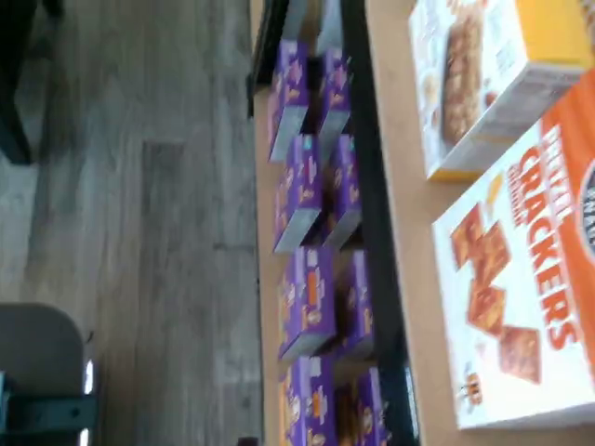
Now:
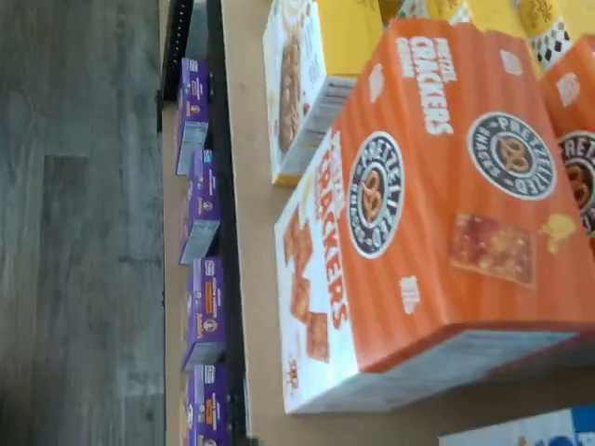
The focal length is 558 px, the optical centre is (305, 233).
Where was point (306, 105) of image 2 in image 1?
[491, 94]
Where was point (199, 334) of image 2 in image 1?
[304, 325]
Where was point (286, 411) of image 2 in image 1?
[460, 426]
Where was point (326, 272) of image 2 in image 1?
[537, 284]
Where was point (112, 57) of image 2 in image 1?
[203, 43]
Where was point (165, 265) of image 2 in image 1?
[260, 253]
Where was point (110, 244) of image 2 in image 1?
[205, 231]
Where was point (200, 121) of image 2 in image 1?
[299, 106]
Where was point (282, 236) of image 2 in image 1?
[448, 237]
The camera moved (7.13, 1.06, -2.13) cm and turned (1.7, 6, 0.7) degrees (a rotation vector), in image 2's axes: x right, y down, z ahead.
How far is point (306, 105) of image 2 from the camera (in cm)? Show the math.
In image 1: (491, 94)
Lens distortion: small
Without the rotation = (491, 94) rotated by (-1.7, -6, -0.7) degrees = (425, 113)
Shift in x = 425 - 306 = 119 px
Pixels from centre = 425 - 305 = 120 px
Depth = (focal length * move right - pixels from centre * move ahead) / shift = (558 * 7.13 - 120 * (-2.13)) / 119 = (3978.54 - (-255.6)) / 119 = 4234.14 / 119 = 35.6 cm
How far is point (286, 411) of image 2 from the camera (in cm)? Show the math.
In image 1: (460, 426)
Lens distortion: small
Without the rotation = (460, 426) rotated by (-1.7, -6, -0.7) degrees = (402, 438)
Shift in x = 402 - 286 = 116 px
Pixels from centre = 402 - 305 = 97 px
Depth = (focal length * move right - pixels from centre * move ahead) / shift = (558 * 7.13 - 97 * (-2.13)) / 116 = (3978.54 - (-206.61)) / 116 = 4185.15 / 116 = 36.1 cm
